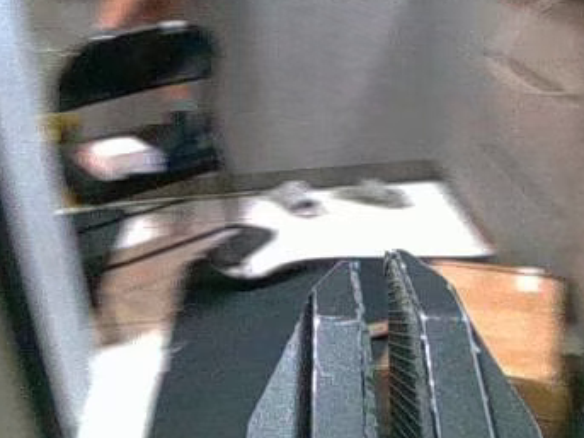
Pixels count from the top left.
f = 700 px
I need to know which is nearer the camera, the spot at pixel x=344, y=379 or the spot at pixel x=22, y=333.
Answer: spot at pixel x=344, y=379
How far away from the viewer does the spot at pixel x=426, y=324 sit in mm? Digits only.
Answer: 89
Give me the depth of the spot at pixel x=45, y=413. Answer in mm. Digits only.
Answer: 1130
